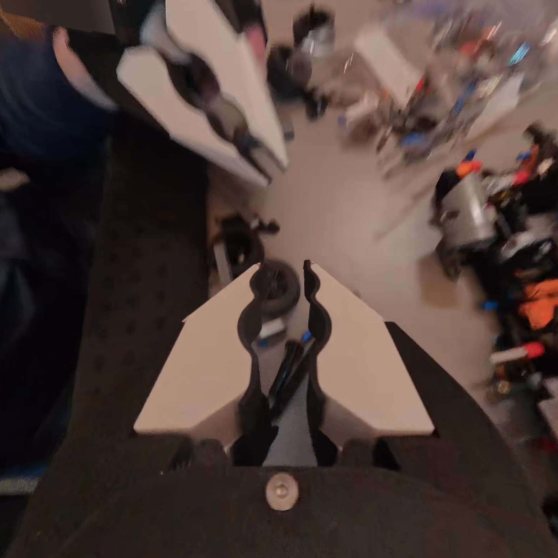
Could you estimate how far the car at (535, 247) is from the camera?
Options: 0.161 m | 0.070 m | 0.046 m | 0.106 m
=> 0.161 m
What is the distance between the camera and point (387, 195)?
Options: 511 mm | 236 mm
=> 236 mm
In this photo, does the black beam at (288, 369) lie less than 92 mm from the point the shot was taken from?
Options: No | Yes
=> No
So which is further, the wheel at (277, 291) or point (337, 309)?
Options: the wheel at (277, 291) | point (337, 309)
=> the wheel at (277, 291)
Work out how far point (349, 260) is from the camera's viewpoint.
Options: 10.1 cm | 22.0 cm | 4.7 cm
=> 22.0 cm
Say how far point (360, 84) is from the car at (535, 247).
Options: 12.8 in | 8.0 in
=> 8.0 in
